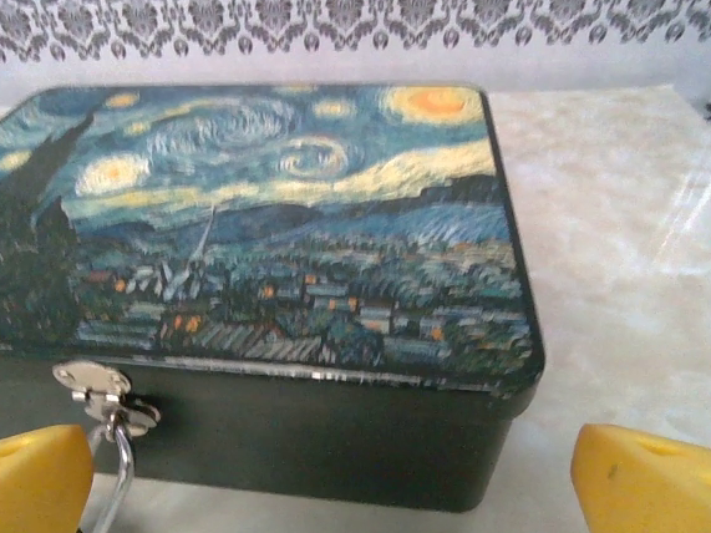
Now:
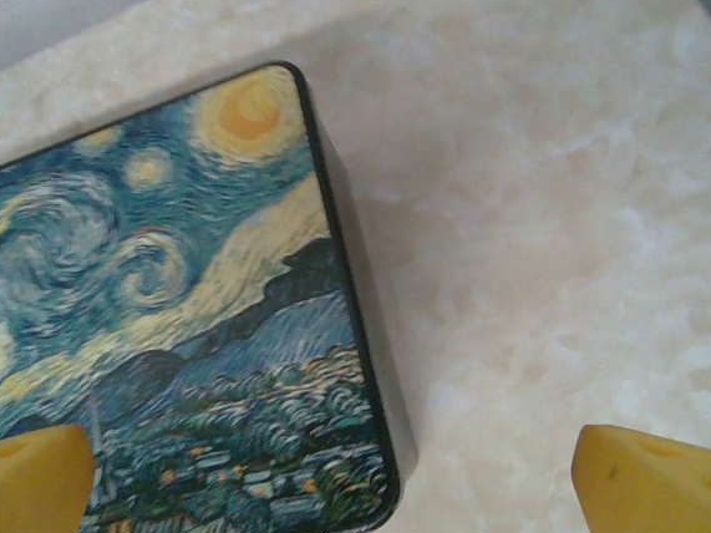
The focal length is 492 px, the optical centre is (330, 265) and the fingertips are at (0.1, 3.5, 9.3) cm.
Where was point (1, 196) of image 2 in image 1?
[192, 98]
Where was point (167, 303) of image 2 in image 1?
[321, 179]
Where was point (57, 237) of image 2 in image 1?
[231, 125]
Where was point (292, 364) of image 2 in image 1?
[439, 241]
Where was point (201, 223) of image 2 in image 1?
[372, 143]
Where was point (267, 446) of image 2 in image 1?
[394, 292]
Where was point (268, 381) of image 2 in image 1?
[410, 247]
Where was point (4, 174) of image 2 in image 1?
[202, 89]
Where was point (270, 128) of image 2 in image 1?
[453, 111]
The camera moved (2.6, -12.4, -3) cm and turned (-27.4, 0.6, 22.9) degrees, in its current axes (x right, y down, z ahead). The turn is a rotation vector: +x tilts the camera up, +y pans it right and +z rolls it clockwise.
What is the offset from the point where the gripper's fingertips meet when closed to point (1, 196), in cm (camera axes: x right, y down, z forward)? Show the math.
Same point in image 1: (192, 98)
Lens distortion: small
Corrected for the turn = (192, 98) rotated by (27.4, -0.6, -22.9) degrees = (14, -134)
Disparity in y = -134 − 196 = -330 px
Pixels from centre = -134 − 265 = -399 px
Depth = (focal length × move down − pixels from centre × move ahead) ÷ disparity = (492 × (-12.4) − (-399) × (-3)) ÷ (-330) = (-6100.8 − 1197) ÷ (-330) = -7297.8 ÷ (-330) = 22.1 cm
Right of the camera ≈ -15.0 cm
Down from the camera ≈ -3.2 cm
Offset = (right, down, depth) − fingertips = (-15.0, -3.2, 22.1) − (0.1, 3.5, 9.3) = (-15.1, -6.7, 12.8) cm
If I closed now, would that point be between the fingertips? no
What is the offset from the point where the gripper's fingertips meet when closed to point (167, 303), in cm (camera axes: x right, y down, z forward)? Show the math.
Same point in image 1: (321, 179)
Lens distortion: small
Corrected for the turn = (321, 179) rotated by (27.4, -0.6, -22.9) degrees = (218, -87)
Disparity in y = -87 − 303 = -390 px
Pixels from centre = -87 − 265 = -352 px
Depth = (focal length × move down − pixels from centre × move ahead) ÷ disparity = (492 × (-12.4) − (-352) × (-3)) ÷ (-390) = (-6100.8 − 1056) ÷ (-390) = -7156.8 ÷ (-390) = 18.4 cm
Right of the camera = (x − centre x) × depth ÷ focal length = (167 − 330) × 18.4 ÷ 492 = -6.1 cm
Down from the camera = (y − centre y) × depth ÷ focal length = (303 − 265) × 18.4 ÷ 492 = 1.4 cm
Offset = (right, down, depth) − fingertips = (-6.1, 1.4, 18.4) − (0.1, 3.5, 9.3) = (-6.2, -2.1, 9.1) cm
If I closed now, would that point be between the fingertips? no
